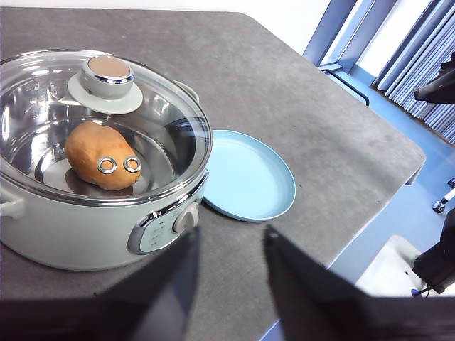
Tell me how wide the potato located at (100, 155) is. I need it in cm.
Somewhere near 8.9 centimeters.
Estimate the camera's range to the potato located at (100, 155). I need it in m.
Roughly 0.358 meters from the viewpoint.
